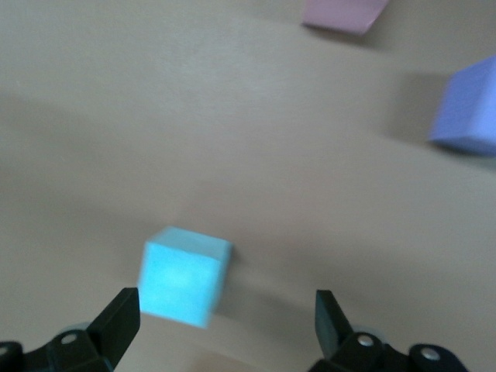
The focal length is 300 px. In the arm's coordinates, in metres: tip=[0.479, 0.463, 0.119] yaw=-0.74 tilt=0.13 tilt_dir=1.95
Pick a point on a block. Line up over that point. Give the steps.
Block: pixel (184, 263)
Spot straight below the gripper: (253, 240)
Gap right in the image ≈ -0.051 m
Gap up in the image ≈ -0.005 m
Image right, in the arm's axes = (cos(yaw), sin(yaw)) = (cos(-0.74), sin(-0.74)) = (0.738, -0.674)
Image up, in the arm's axes = (-sin(yaw), cos(yaw)) = (0.674, 0.738)
Move = gap right * image right + gap up * image up = -0.051 * (0.738, -0.674) + (-0.005) * (0.674, 0.738) = (-0.041, 0.031) m
New position = tip + move = (0.479, 0.463) + (-0.041, 0.031) = (0.438, 0.494) m
Length of the move = sqrt((-0.041)^2 + 0.031^2) = 0.051 m
Already lined up (within 0.02 m)? 0.051 >= 0.02, so no
